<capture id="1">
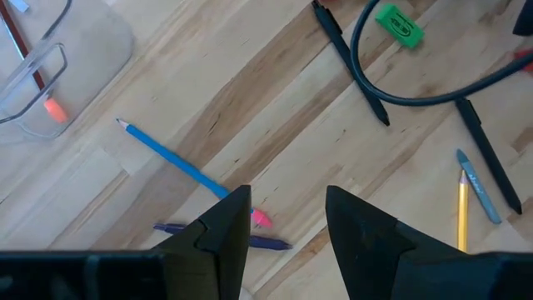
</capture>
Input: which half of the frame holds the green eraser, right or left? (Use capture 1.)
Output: Right
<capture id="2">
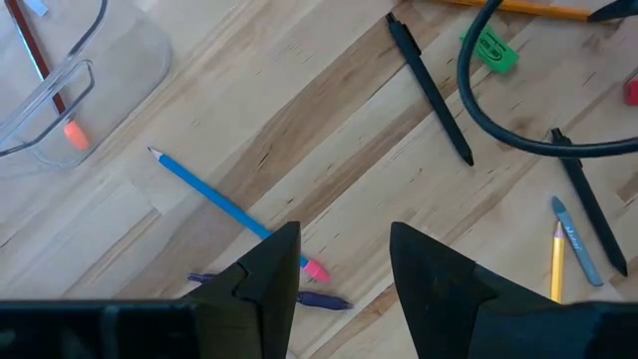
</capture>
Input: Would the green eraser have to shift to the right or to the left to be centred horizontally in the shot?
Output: Left
